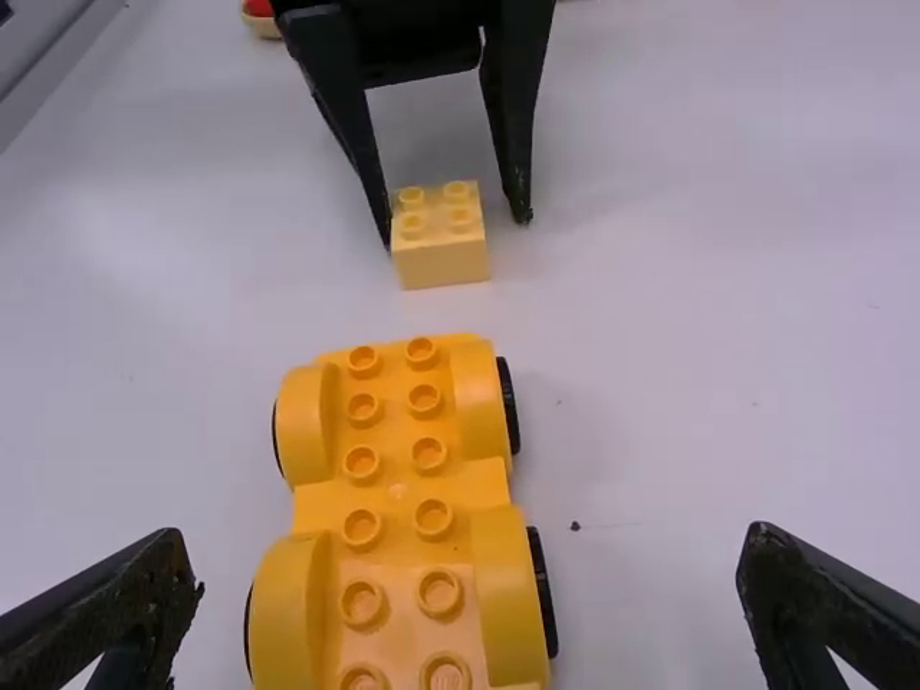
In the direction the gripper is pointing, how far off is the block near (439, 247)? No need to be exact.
5 inches

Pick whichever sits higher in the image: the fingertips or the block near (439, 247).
the block near (439, 247)

